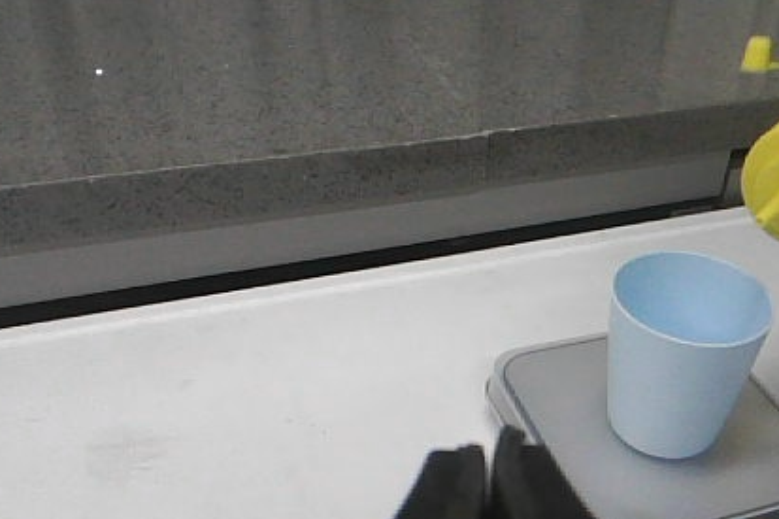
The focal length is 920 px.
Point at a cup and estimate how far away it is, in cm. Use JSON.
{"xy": [693, 316], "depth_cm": 46.0}
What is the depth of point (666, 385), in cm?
42.1
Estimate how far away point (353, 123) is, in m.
0.605
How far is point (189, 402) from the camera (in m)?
0.524
